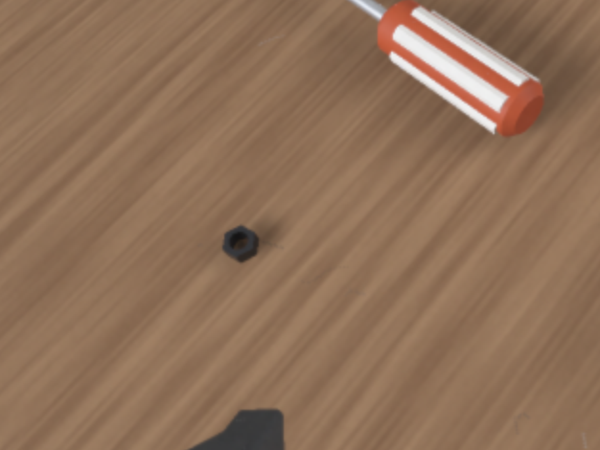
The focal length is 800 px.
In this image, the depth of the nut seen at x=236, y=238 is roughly 0.260 meters.
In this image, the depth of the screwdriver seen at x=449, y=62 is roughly 0.247 meters.
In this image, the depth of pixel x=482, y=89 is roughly 0.240 meters.
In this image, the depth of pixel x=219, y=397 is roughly 0.240 meters.
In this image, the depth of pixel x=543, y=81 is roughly 0.259 meters.
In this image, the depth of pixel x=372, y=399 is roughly 0.227 meters.
